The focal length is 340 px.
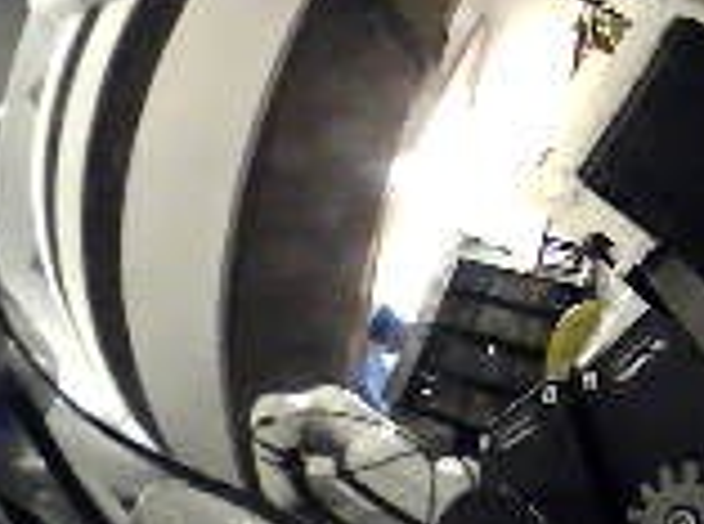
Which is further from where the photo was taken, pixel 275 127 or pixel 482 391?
pixel 482 391

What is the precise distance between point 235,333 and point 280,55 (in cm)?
156.4

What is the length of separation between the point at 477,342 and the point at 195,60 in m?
3.657

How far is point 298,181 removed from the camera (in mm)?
1984

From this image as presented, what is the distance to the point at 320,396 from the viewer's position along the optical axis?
687mm

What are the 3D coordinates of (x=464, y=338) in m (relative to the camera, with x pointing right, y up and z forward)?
(1.186, -0.894, 3.790)

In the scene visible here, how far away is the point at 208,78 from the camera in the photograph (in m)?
1.790

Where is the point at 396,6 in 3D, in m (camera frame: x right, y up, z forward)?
(0.186, 1.594, 1.778)

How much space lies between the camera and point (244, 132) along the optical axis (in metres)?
1.667

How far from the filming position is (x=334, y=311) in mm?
2777

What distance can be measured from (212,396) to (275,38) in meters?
2.176

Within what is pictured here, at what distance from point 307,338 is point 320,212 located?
3.205 ft

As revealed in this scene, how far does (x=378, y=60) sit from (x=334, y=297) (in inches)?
67.77

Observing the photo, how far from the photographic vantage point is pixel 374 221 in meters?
2.655

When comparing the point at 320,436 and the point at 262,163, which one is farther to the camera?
the point at 262,163

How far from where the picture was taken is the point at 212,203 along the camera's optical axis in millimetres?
1849

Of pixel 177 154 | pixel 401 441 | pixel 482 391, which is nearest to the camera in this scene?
pixel 401 441

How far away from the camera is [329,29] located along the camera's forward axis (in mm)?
1588

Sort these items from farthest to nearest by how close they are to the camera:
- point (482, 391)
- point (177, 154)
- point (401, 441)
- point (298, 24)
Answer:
point (482, 391) → point (177, 154) → point (298, 24) → point (401, 441)

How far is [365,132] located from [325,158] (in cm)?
35.5

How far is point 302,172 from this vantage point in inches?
77.76

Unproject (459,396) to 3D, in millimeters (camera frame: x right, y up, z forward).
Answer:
(1031, -1473, 3567)
